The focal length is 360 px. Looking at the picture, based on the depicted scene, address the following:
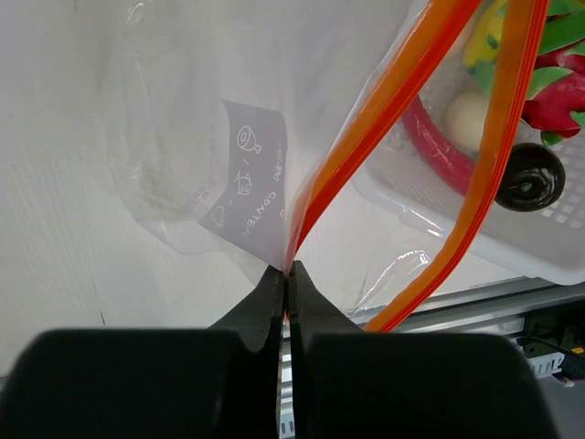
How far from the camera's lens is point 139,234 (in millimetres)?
329

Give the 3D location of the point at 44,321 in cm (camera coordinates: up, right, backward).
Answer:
(-9.5, -24.1, -34.0)

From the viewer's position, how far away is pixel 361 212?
0.36m

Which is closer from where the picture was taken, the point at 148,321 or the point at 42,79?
the point at 42,79

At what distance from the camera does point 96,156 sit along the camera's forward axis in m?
0.30

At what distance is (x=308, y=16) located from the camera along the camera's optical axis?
0.940ft

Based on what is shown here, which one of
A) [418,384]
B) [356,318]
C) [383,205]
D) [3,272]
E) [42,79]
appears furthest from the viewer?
[356,318]

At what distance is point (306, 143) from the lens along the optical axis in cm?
31.8

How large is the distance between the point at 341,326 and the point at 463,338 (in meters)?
0.05

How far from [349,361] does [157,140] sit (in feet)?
1.01

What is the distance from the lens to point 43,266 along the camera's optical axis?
322 millimetres

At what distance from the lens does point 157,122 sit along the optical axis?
11.75 inches

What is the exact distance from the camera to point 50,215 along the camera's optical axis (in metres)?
0.31

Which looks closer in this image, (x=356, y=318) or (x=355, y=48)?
(x=355, y=48)

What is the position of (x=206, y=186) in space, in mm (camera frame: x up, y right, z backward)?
(32, -78, -315)

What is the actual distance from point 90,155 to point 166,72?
0.312 ft

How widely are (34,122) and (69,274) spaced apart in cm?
13.7

